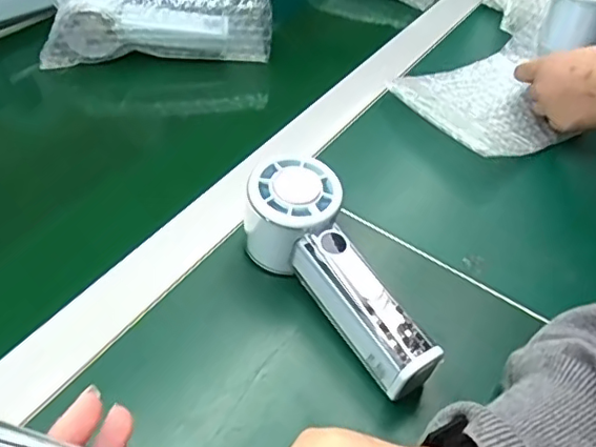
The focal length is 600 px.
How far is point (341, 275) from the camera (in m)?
0.33
